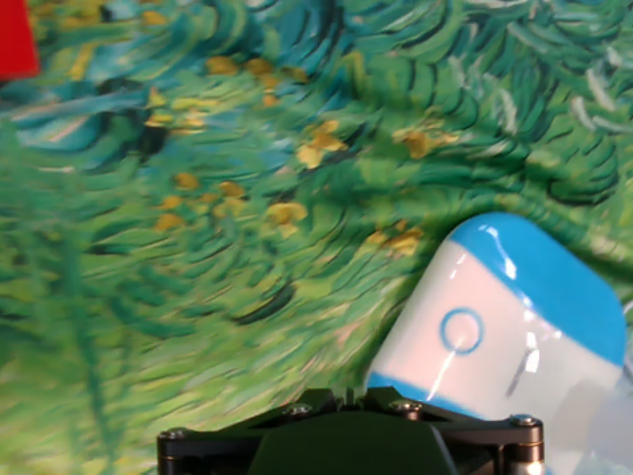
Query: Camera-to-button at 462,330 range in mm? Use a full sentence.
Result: The camera is separated from the button at 462,330 by 341 mm.
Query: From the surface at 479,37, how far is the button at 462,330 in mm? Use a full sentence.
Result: Between the surface at 479,37 and the button at 462,330, the distance is 188 mm.
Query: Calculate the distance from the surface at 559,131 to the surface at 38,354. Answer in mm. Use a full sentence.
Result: The distance from the surface at 559,131 to the surface at 38,354 is 342 mm.
